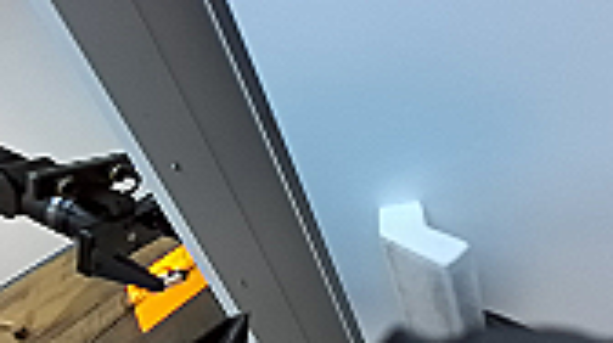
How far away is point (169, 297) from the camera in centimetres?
185.7

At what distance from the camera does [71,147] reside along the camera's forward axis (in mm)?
1858

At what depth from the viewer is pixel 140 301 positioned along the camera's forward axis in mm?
1945

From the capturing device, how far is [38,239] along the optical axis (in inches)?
73.65

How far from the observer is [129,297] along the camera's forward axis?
6.578ft

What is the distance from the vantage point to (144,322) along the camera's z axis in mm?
1771

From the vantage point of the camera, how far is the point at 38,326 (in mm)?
2072

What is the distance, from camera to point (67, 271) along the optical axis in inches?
102.02
